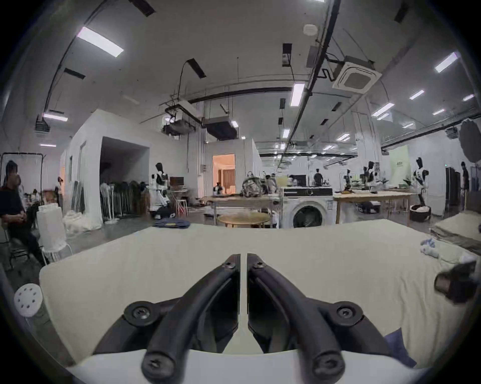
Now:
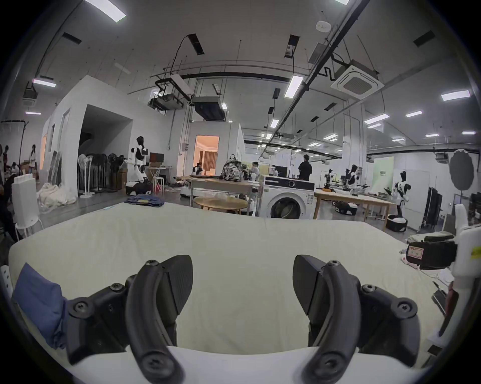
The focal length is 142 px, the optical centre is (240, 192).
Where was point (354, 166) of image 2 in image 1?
[370, 162]
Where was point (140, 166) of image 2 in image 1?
[162, 191]
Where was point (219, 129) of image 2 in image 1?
[233, 147]
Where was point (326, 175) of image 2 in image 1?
[345, 177]
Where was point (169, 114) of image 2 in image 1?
[183, 138]
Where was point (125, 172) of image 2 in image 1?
[148, 198]
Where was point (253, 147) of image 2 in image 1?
[269, 159]
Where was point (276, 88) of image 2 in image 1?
[281, 98]
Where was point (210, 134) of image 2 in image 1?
[225, 153]
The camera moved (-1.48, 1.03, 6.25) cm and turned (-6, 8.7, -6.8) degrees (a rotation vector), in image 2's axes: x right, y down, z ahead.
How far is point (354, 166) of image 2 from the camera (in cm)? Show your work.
Same point in image 1: (370, 162)
Lens distortion: too large to triangulate
Estimated depth ≈ 348.4 cm
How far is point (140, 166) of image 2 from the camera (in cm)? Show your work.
Same point in image 1: (162, 191)
Lens distortion: too large to triangulate
Estimated depth ≈ 307.6 cm
